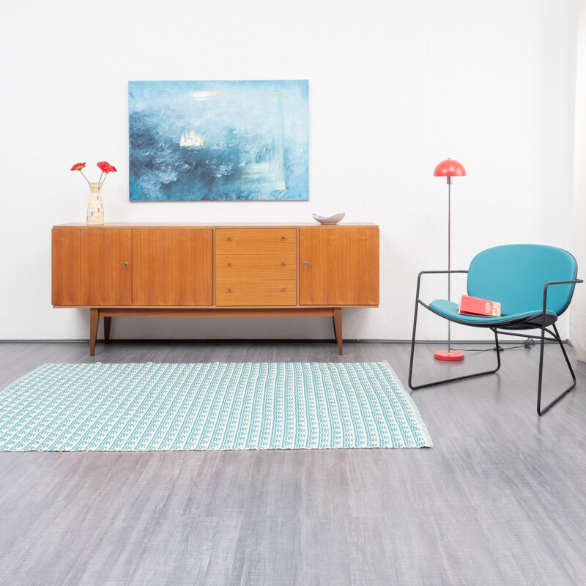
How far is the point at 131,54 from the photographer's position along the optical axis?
4.61 meters

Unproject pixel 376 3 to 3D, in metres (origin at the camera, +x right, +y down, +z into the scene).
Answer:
(0.58, -2.01, 4.54)

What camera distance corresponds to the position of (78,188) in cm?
466

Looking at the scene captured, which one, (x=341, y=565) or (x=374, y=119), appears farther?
(x=374, y=119)

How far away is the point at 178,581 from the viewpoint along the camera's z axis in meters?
1.61

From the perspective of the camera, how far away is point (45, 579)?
161cm

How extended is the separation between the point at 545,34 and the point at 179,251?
116 inches

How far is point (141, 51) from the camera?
15.1 feet

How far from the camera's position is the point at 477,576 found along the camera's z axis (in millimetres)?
1627

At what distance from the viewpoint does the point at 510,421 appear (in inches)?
114

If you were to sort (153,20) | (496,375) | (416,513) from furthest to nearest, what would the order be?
(153,20) → (496,375) → (416,513)

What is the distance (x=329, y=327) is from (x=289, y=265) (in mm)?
717

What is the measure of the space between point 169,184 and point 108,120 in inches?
24.5

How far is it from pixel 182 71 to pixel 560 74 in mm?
2638

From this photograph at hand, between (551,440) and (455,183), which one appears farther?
(455,183)

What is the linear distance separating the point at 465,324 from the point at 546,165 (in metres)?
1.93

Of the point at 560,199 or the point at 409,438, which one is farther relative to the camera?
the point at 560,199

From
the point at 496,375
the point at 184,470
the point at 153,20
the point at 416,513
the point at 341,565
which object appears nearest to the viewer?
the point at 341,565

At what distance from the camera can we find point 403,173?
15.2 feet

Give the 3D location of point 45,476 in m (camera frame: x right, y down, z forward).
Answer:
(-0.86, 0.64, 2.28)

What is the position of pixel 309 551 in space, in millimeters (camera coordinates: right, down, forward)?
(44, 692, 1748)

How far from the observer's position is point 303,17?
15.0 ft

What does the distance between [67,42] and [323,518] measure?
397cm
